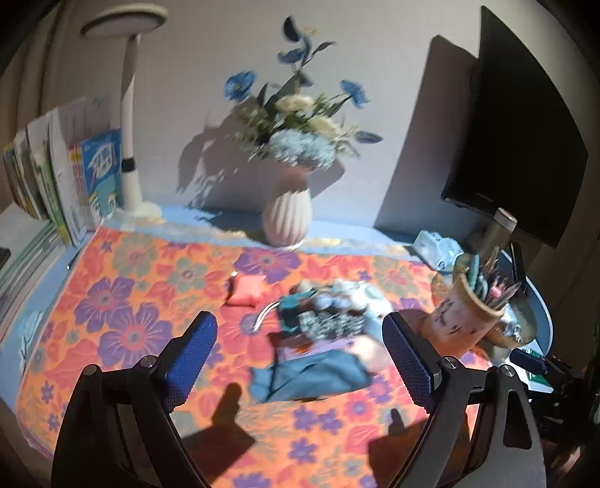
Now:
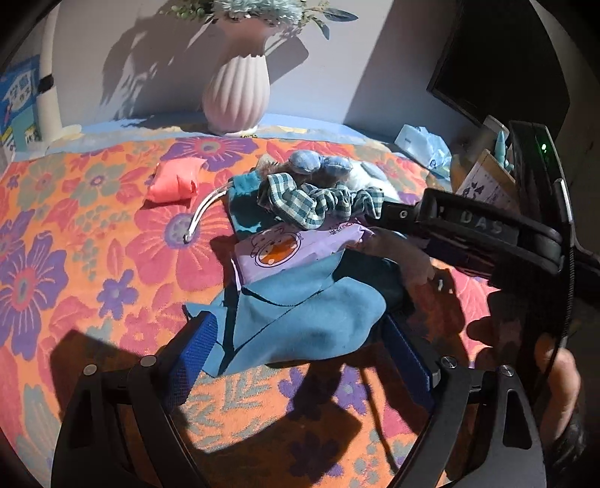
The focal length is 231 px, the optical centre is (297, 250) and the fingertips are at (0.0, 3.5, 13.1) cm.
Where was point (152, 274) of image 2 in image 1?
[233, 348]
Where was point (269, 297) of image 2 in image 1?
[294, 368]
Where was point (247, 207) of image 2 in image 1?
[290, 315]
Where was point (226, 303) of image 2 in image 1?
[271, 369]
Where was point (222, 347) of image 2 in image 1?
[268, 389]
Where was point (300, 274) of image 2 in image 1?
[311, 362]
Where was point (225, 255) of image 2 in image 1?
[274, 345]
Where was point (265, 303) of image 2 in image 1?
[291, 371]
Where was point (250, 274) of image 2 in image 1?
[286, 357]
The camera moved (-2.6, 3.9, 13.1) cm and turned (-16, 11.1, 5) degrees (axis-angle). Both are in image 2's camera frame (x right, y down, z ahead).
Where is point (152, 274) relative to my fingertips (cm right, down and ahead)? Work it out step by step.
Match in image 1: (233, 348)
Lens distortion: too large to triangulate
Estimated depth ≈ 13.1 cm
Right of the camera ≈ -9.6 cm
Down from the camera ≈ 1.5 cm
Offset = (right, down, depth) − fingertips = (-9.6, 1.5, 13.1) − (0.0, 3.5, 13.1) = (-9.6, -2.0, 0.0) cm
Would the fingertips close on that exact spot? no
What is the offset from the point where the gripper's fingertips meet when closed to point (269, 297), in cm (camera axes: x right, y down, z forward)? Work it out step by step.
Match in image 1: (294, 368)
Lens distortion: too large to triangulate
Estimated depth ≈ 11.3 cm
Right of the camera = (x − centre x) × depth ÷ focal length = (269 − 297) × 11.3 ÷ 231 = -1.4 cm
Down from the camera = (y − centre y) × depth ÷ focal length = (297 − 250) × 11.3 ÷ 231 = 2.3 cm
Offset = (right, down, depth) − fingertips = (-1.4, 2.3, 11.3) − (0.0, 3.5, 13.1) = (-1.4, -1.2, -1.8) cm
Would the fingertips close on that exact spot? maybe
